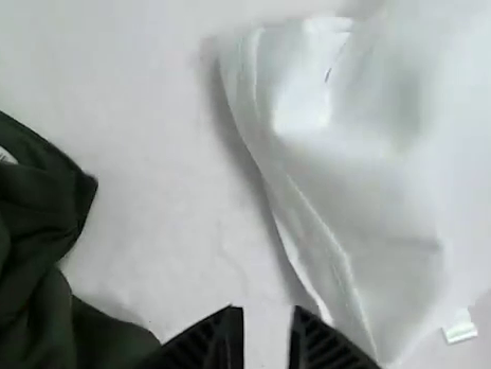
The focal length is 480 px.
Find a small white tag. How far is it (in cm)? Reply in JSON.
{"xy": [461, 329], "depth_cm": 22.4}
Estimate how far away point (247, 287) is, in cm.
22.1
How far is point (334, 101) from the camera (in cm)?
19.4
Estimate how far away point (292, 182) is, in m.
0.206
